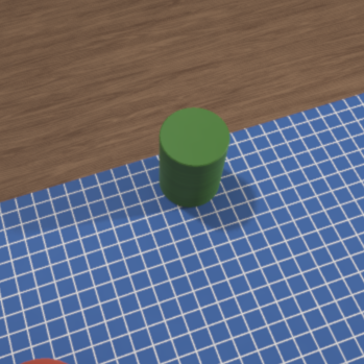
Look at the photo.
Prompt: How far off is the point at (298, 219) from whoever took this picture? I need it in inches. Return JSON.
Response: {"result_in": 12.9}

Prompt: How far off is the cylinder at pixel (192, 156) from whoever took this picture? I need it in inches. Return JSON.
Response: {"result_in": 11.1}

Prompt: How far off is the point at (286, 299) from whoever took this picture? I need it in inches. Return JSON.
Response: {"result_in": 11.8}

Prompt: How far off is the point at (190, 91) from whoever took this picture? I need it in inches. Return JSON.
Response: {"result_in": 56.1}

Prompt: How far off is the point at (318, 48) from whoever took this picture? I need it in inches. Return JSON.
Response: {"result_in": 59.9}

Prompt: How far off is the point at (17, 170) from whoever took this picture? I need it in inches. Return JSON.
Response: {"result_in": 50.2}

Prompt: Find the distance between the point at (194, 209) and the camera. I need it in inches. Return JSON.
Response: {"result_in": 12.9}

Prompt: From this vantage point, how far off is the point at (277, 33)? I need it in inches. Return JSON.
Response: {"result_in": 60.8}

